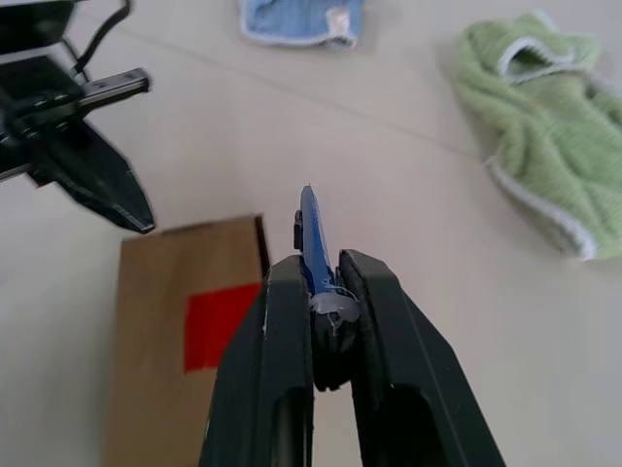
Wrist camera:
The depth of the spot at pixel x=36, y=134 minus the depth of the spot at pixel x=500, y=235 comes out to -4.3 inches.
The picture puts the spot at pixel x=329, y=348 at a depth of 2.7 inches.
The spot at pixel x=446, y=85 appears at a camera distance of 15.6 inches.
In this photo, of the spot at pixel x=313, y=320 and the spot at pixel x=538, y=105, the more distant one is the spot at pixel x=538, y=105.
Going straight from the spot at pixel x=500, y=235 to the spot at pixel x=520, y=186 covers 1.7 inches.
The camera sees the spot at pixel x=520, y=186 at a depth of 11.8 inches.
